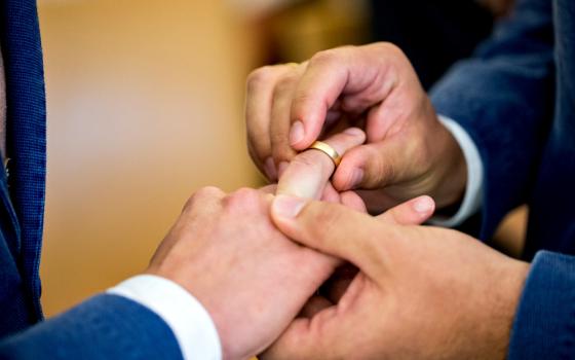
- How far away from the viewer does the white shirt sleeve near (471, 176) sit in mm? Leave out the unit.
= 576
